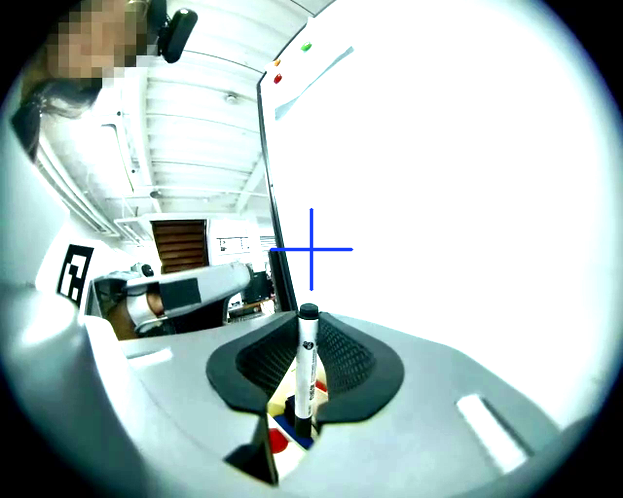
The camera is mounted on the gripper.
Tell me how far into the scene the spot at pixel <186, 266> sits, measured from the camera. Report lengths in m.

Roughly 2.85m

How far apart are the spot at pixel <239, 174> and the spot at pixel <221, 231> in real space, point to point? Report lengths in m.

Roughly 1.47m

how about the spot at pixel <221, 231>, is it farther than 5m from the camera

No

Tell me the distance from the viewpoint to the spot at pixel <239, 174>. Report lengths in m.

Roughly 2.11m

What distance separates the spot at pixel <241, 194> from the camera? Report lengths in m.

Roughly 2.58m

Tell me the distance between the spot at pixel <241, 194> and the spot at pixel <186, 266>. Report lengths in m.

Roughly 2.22m

